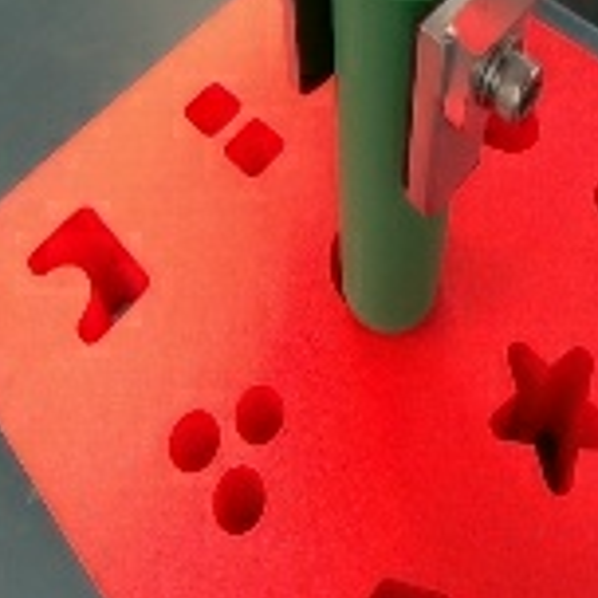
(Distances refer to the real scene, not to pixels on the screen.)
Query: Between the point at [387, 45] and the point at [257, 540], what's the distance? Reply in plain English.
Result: As the crow flies, the point at [387, 45] to the point at [257, 540] is 4.2 inches.
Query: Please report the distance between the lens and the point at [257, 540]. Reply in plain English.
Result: Seen from the camera, the point at [257, 540] lies at a depth of 6.9 inches.
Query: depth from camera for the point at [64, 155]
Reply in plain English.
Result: The depth of the point at [64, 155] is 9.6 inches.
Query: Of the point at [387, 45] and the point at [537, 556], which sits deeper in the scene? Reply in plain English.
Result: Seen from the camera, of the point at [387, 45] and the point at [537, 556] the further one is the point at [537, 556].
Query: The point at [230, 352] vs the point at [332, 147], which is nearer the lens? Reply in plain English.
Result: Depth-wise, of the point at [230, 352] and the point at [332, 147], the nearer is the point at [230, 352].
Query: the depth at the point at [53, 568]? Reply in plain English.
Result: The scene depth at the point at [53, 568] is 9.0 inches.
